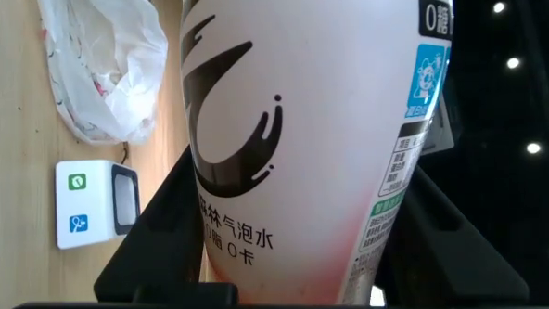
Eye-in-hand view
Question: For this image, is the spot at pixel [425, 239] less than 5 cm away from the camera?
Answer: nope

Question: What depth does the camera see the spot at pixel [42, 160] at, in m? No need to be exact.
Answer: approx. 0.31 m

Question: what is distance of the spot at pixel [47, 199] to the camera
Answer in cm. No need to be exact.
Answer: approx. 32 cm

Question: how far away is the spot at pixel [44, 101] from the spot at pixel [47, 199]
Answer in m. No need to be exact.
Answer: approx. 0.11 m

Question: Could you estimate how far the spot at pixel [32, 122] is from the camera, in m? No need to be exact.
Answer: approx. 0.31 m

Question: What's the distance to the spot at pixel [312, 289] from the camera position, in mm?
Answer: approx. 82 mm

